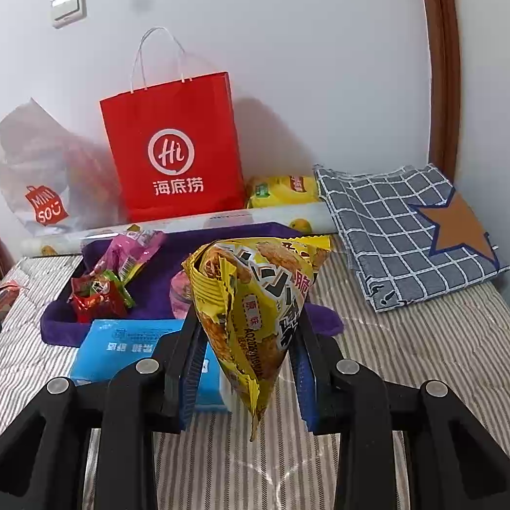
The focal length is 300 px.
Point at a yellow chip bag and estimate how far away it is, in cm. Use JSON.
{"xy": [248, 285], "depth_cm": 8.3}
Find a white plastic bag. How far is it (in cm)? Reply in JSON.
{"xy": [56, 180], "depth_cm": 47.0}
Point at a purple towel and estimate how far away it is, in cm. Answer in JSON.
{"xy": [61, 329], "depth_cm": 31.8}
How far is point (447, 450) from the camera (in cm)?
4.1
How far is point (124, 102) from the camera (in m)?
0.441
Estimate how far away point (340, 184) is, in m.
0.489
